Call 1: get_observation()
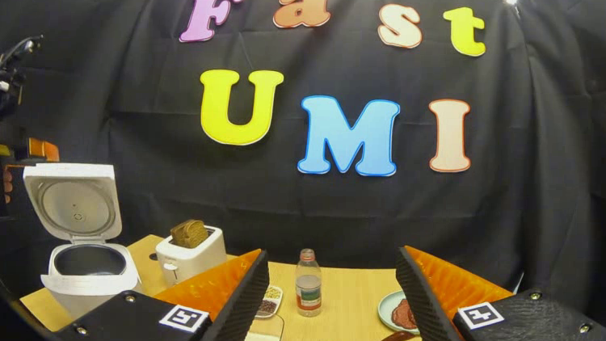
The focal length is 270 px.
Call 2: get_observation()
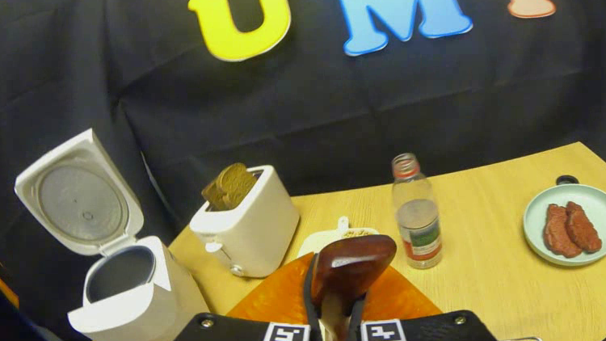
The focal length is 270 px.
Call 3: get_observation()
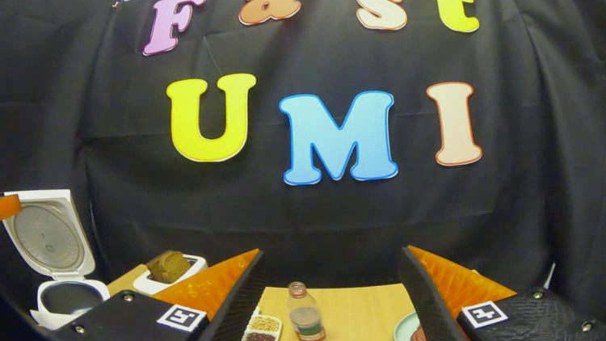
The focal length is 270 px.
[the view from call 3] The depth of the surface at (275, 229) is 30 in.
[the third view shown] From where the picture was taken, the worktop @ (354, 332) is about 18 in away.
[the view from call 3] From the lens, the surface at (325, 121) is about 29 in away.
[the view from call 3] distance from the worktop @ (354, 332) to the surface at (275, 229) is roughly 16 in
